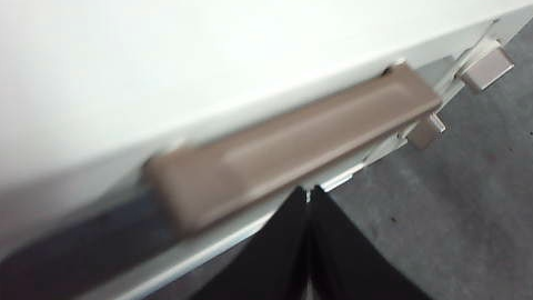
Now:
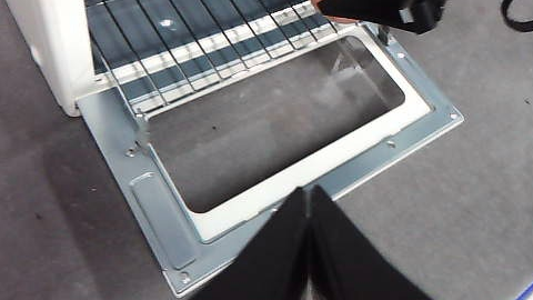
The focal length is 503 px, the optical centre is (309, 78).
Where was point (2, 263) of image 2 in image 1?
out of view
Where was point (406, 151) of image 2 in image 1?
out of view
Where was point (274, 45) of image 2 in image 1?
hidden
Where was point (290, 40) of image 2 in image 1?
hidden
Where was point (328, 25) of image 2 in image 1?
hidden
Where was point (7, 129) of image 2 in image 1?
out of view
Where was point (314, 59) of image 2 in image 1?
hidden
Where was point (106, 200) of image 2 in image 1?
out of view
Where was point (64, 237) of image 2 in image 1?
out of view
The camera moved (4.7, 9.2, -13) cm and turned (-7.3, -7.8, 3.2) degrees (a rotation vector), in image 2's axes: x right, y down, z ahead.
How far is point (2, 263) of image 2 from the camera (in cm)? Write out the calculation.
In image 1: out of view, so can't triangulate
Depth by eye ≈ 34.3 cm
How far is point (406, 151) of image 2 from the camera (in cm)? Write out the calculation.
In image 1: out of view, so can't triangulate
Depth by eye ≈ 43.4 cm
